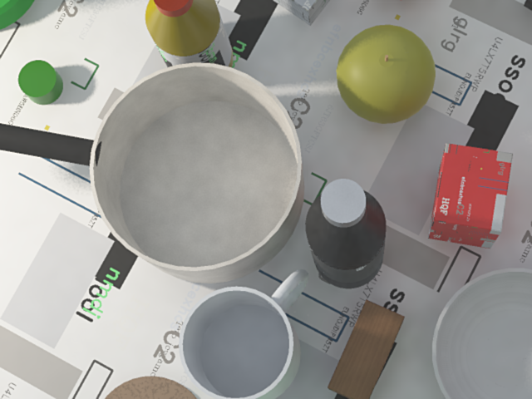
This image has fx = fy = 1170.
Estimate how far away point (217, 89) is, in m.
1.004
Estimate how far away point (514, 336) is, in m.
0.975
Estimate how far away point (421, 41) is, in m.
0.977
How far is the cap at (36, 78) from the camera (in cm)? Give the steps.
Real size: about 4.0 cm
Opposite edges: (24, 66), (56, 98)
Size in the image = sqrt((56 - 24)^2 + (98 - 66)^2) = 45 px
Distance = focal length * real size / size in the image = 1170 * 4.0 / 45 = 104.0 cm
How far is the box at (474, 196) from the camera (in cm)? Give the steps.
Real size: about 5.5 cm
Opposite edges: (435, 190), (505, 201)
Size in the image = sqrt((505 - 435)^2 + (201 - 190)^2) = 71 px
Distance = focal length * real size / size in the image = 1170 * 5.5 / 71 = 90.6 cm
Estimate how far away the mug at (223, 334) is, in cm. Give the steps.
Real size: about 9.1 cm
Opposite edges: (179, 334), (297, 334)
Size in the image = 297 - 179 = 118 px
Distance = focal length * real size / size in the image = 1170 * 9.1 / 118 = 90.2 cm
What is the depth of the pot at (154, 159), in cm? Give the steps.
Real size: about 17.0 cm
Opposite edges: (130, 87), (195, 282)
Size in the image = sqrt((195 - 130)^2 + (282 - 87)^2) = 206 px
Distance = focal length * real size / size in the image = 1170 * 17.0 / 206 = 96.6 cm
